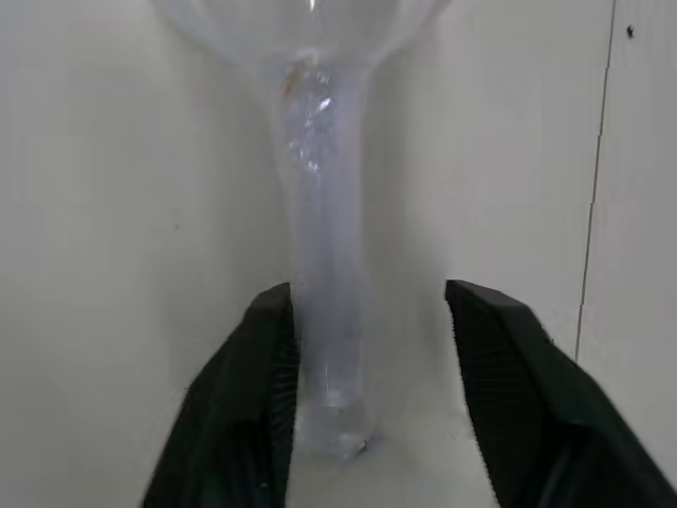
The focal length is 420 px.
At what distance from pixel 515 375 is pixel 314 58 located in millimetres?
68

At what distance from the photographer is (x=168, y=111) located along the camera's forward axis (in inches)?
3.82

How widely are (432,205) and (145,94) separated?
74mm

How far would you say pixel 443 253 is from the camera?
11.0cm

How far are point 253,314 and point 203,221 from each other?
37 mm

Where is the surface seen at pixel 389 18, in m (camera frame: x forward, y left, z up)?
(0.085, -0.011, 0.048)

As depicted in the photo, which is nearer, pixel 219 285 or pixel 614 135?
pixel 219 285

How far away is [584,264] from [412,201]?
0.08 m

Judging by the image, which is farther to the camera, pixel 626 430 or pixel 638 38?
pixel 638 38

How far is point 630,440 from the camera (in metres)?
0.06

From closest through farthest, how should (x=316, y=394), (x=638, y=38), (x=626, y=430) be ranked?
(x=626, y=430)
(x=316, y=394)
(x=638, y=38)

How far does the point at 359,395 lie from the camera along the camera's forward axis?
97 mm

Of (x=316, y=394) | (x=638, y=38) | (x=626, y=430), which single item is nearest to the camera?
(x=626, y=430)

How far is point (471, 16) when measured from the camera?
101 mm

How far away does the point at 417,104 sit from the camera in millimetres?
99

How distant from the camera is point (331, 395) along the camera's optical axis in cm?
9.2

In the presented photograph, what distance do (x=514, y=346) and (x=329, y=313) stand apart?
37 millimetres

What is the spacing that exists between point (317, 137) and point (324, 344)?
0.04 m

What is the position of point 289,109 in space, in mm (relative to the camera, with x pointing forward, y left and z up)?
(84, 9, 29)

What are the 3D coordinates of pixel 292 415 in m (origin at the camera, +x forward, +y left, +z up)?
(0.079, 0.008, -0.031)

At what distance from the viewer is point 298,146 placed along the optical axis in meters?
0.09

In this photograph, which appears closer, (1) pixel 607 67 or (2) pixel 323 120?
(2) pixel 323 120

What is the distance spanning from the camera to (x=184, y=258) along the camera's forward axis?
10.4 centimetres
